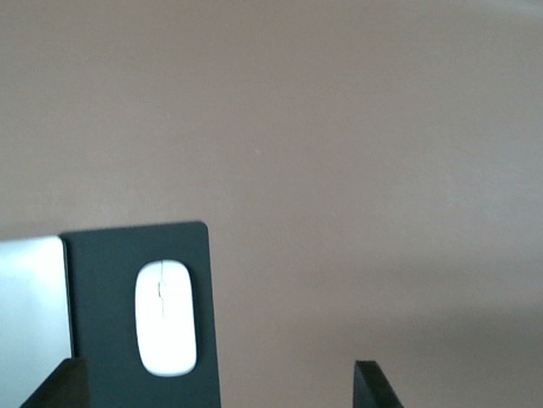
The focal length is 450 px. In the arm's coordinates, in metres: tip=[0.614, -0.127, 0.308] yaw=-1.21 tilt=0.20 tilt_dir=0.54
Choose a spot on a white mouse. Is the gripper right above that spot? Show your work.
White mouse: at (166, 325)
Spot straight below the gripper: (250, 305)
Offset right in the image ≈ -0.086 m
Offset up in the image ≈ -0.018 m
Image right, in the arm's axes = (cos(yaw), sin(yaw)) = (cos(-1.21), sin(-1.21)) = (0.353, -0.936)
Image up, in the arm's axes = (-sin(yaw), cos(yaw)) = (0.936, 0.353)
Move = offset right × image right + offset up × image up = -0.086 × (0.353, -0.936) + (-0.018) × (0.936, 0.353) = (-0.047, 0.074) m
Goal = tip + move = (0.614, -0.127) + (-0.047, 0.074) = (0.567, -0.053) m
Distance to move = √((-0.047)² + 0.074²) = 0.088 m
Lined up (within 0.02 m)? 0.088 ≥ 0.02, so no
